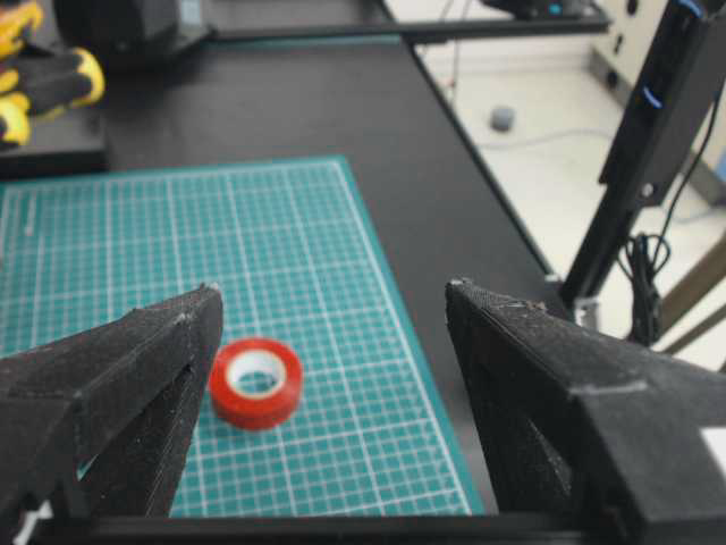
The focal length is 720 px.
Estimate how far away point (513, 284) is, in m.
0.57
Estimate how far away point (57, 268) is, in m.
0.54
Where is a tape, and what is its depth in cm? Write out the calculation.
Pixel: (245, 409)
Edges: (256, 338), (256, 429)
Size in the image = 429 - 338 = 91 px
True size ≈ 6.1 cm
Distance = focal length × true size / size in the image = 720 × 6.1 / 91 = 48.3 cm
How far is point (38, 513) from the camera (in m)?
0.09
